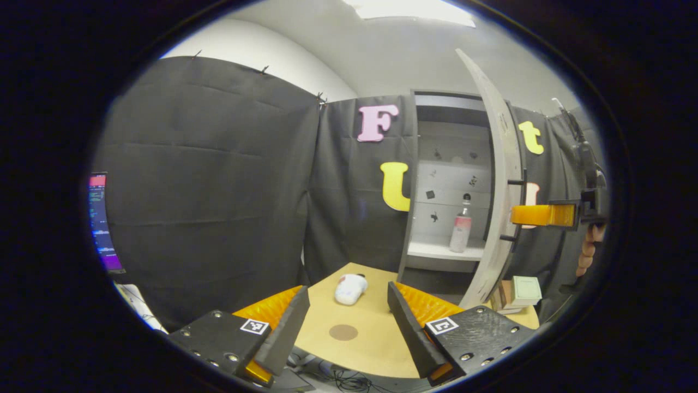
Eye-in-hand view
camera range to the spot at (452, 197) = 28.4 inches
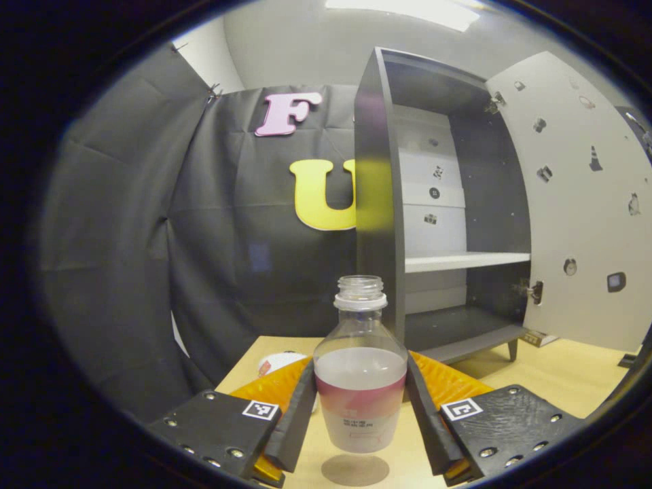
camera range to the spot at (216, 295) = 28.9 inches
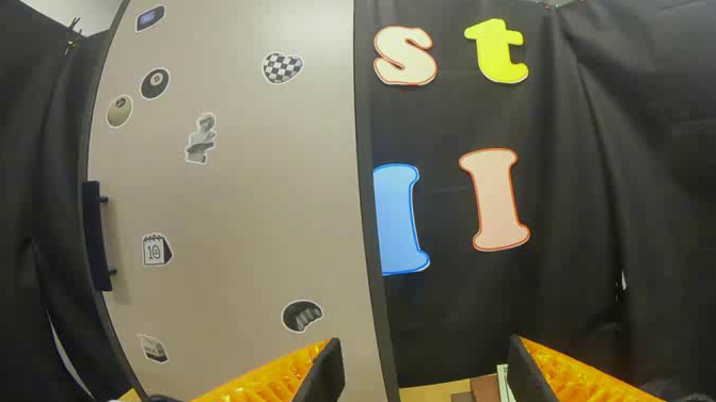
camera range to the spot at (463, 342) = 38.8 inches
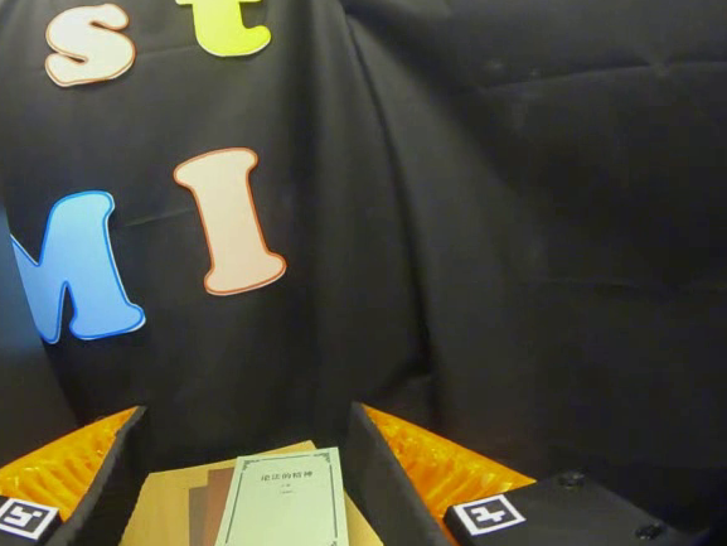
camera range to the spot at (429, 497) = 3.6 inches
